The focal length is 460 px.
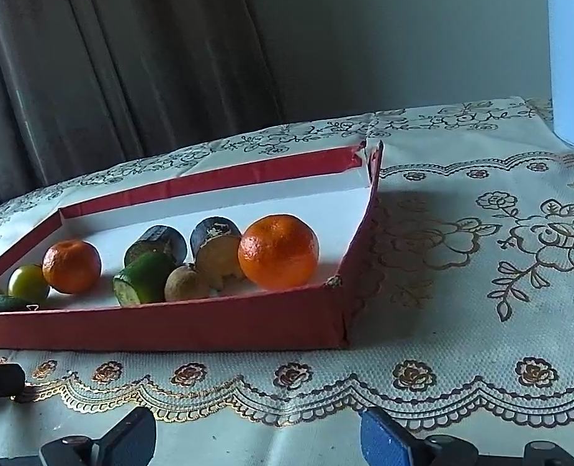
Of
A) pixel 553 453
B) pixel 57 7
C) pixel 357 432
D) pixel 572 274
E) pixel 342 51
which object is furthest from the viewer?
pixel 342 51

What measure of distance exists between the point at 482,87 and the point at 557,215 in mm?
874

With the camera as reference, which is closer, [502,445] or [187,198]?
[502,445]

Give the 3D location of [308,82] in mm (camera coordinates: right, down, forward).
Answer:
(66, -437, 1300)

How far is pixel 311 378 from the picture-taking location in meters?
0.191

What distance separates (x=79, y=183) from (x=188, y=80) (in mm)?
624

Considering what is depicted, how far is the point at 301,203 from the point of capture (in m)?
0.360

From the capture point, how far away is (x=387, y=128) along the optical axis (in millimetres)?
527

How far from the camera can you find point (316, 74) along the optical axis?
126.8cm

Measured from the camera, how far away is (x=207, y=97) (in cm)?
126.6

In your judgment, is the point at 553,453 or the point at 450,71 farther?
the point at 450,71

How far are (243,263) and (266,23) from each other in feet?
3.984

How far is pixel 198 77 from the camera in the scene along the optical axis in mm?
1239

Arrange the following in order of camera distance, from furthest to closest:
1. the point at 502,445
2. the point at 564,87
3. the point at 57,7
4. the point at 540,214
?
the point at 57,7, the point at 564,87, the point at 540,214, the point at 502,445

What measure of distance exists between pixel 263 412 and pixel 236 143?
0.486 m

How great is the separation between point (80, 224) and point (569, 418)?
0.441 metres

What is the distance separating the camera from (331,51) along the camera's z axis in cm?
120.7

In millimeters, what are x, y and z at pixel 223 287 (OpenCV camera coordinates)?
(-38, 32, 274)

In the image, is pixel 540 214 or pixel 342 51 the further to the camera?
pixel 342 51

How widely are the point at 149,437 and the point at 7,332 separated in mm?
205

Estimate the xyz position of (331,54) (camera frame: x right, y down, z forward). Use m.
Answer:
(0.126, -0.495, 1.212)

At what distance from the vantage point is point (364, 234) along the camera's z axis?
0.801 ft

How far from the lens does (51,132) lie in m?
0.863
